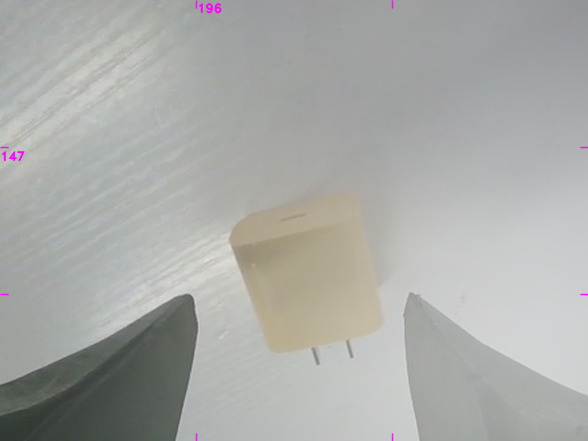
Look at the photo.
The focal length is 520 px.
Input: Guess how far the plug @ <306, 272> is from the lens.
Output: About 16.1 cm
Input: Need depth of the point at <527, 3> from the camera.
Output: About 15.8 cm
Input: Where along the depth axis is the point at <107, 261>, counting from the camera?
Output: About 19.4 cm
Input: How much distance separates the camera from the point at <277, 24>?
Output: About 16.3 cm
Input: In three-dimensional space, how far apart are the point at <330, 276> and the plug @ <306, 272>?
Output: About 0.7 cm
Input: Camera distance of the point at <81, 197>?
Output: About 18.6 cm
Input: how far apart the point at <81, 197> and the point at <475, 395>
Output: About 15.2 cm
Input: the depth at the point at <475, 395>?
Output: About 8.0 cm
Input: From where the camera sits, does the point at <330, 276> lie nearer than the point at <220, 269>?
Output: Yep
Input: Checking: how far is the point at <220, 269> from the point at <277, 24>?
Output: About 8.6 cm
